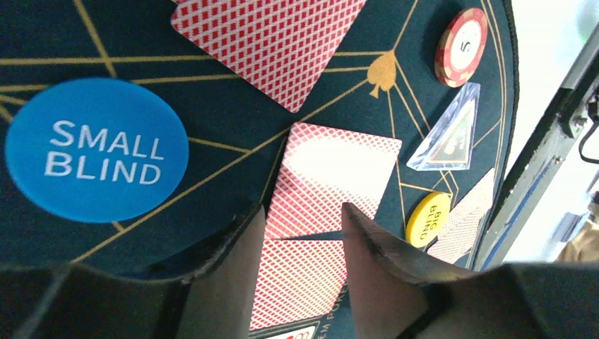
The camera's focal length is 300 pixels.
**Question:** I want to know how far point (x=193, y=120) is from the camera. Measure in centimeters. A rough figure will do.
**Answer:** 12 cm

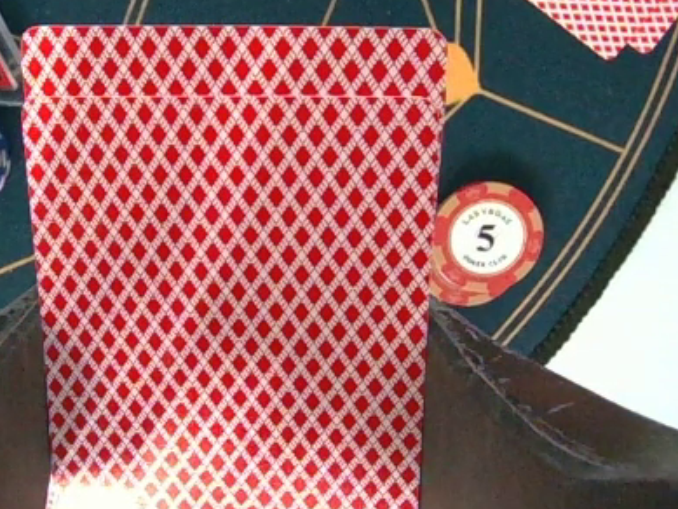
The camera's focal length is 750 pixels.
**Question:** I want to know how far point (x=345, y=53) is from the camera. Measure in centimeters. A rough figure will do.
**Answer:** 11 cm

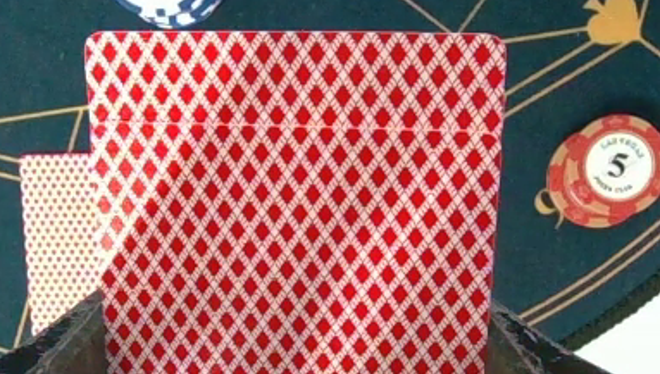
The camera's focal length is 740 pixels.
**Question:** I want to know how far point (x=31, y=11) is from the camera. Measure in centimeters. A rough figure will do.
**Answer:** 30 cm

